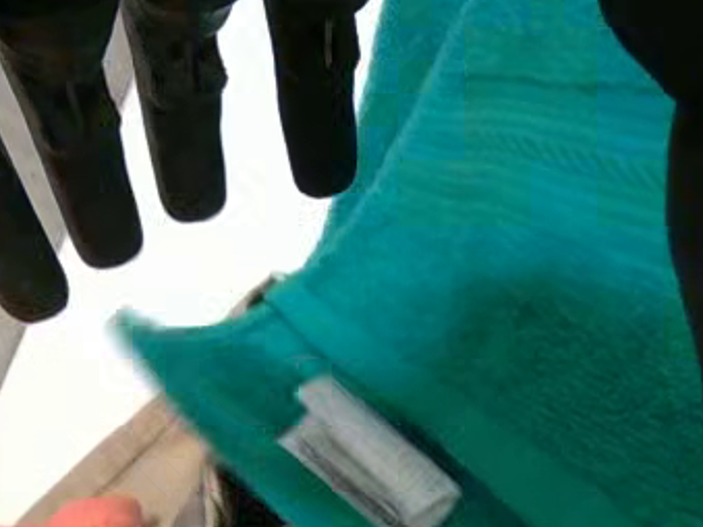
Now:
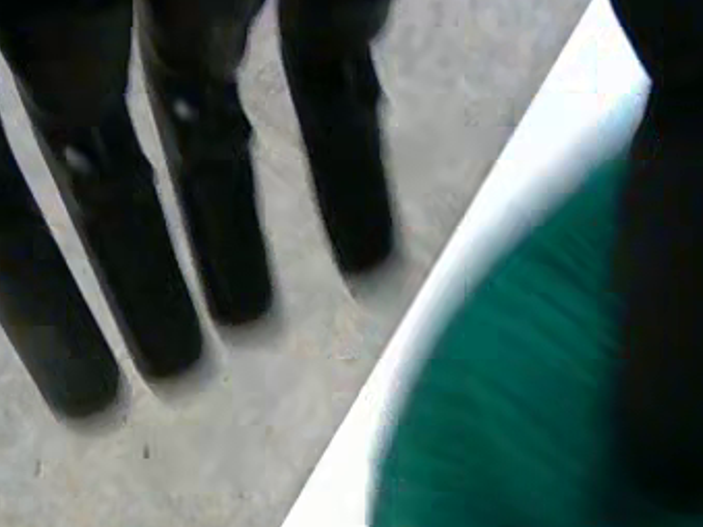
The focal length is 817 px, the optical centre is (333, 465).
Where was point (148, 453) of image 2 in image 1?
out of view
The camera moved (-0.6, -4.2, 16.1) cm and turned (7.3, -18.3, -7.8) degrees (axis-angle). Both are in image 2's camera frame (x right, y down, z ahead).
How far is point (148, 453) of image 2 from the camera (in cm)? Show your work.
In image 1: out of view, so can't triangulate
Estimated depth ~ 51.4 cm
